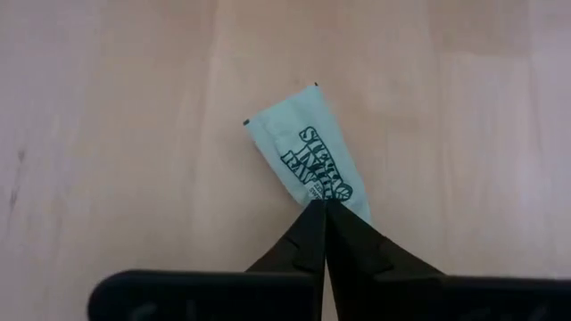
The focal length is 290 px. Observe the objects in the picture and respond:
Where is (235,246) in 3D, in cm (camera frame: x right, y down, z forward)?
(-1.8, 2.8, 9.8)

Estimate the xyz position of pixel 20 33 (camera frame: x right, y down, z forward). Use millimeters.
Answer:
(-98, -48, 105)

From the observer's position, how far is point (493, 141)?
0.366 ft

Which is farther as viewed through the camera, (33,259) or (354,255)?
(33,259)

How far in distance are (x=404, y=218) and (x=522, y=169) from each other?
52mm

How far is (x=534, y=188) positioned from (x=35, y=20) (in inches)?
7.81

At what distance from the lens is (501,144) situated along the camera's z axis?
4.39 inches

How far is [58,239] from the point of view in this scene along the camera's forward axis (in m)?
0.09

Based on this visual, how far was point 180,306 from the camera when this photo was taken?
0.04 m

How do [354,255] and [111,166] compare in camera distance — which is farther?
[111,166]

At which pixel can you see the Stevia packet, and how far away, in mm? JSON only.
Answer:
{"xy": [307, 160], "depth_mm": 100}

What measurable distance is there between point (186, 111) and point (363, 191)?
0.229ft

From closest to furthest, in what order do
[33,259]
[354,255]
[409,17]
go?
[354,255] < [33,259] < [409,17]

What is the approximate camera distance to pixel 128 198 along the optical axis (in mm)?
98

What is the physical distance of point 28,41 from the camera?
0.343 ft

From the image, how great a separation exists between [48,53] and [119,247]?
76 millimetres

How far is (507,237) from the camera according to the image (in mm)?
106

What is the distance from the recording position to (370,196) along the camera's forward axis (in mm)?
104
